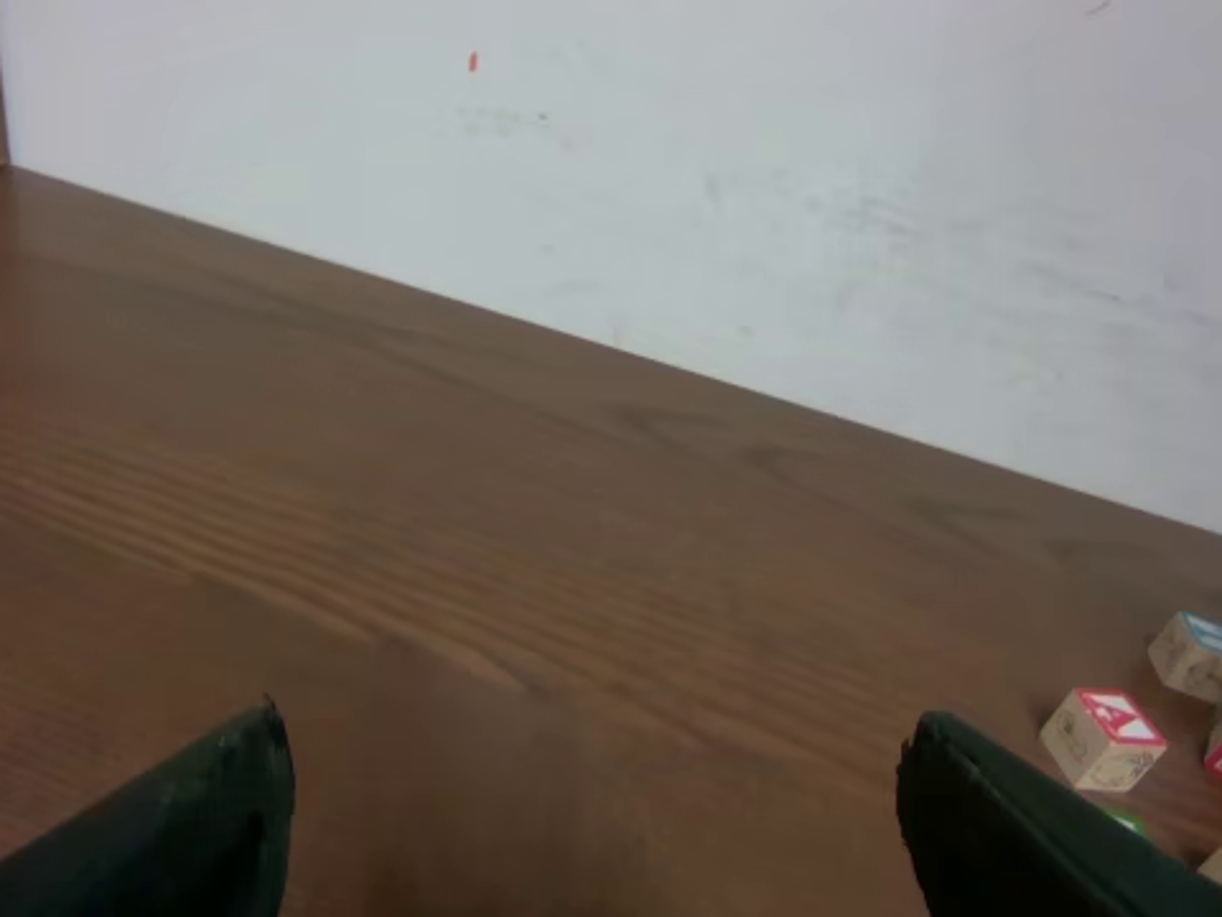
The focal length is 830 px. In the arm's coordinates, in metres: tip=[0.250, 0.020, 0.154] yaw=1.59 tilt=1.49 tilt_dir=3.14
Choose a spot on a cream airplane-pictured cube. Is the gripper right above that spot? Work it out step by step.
Cream airplane-pictured cube: at (1106, 742)
Where the gripper would land: below the picture
Gap right in the picture ≈ 0.249 m
Gap up in the picture ≈ 0.162 m
Picture right, in the arm's axes = (cos(yaw), sin(yaw)) = (cos(1.59), sin(1.59)) = (-0.019, 1.000)
Picture up, in the arm's axes = (-sin(yaw), cos(yaw)) = (-1.000, -0.019)
Move = gap right × picture right + gap up × picture up = 0.249 × (-0.019, 1.000) + 0.162 × (-1.000, -0.019) = (-0.167, 0.246) m
New position = tip + move = (0.250, 0.020) + (-0.167, 0.246) = (0.083, 0.266) m
Length of the move = √((-0.167)² + 0.246²) = 0.297 m
Lined up (within 0.02 m)? 0.297 ≥ 0.02, so no
